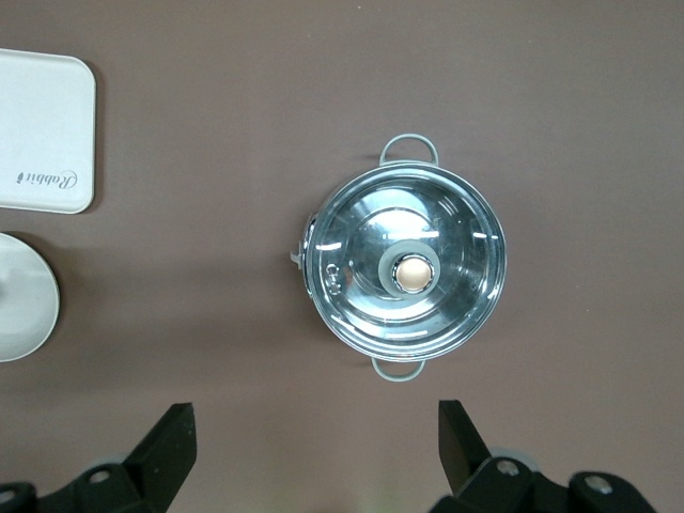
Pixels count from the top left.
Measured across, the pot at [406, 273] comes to 24.5 cm.
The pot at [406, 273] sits 45.1 cm from the camera.
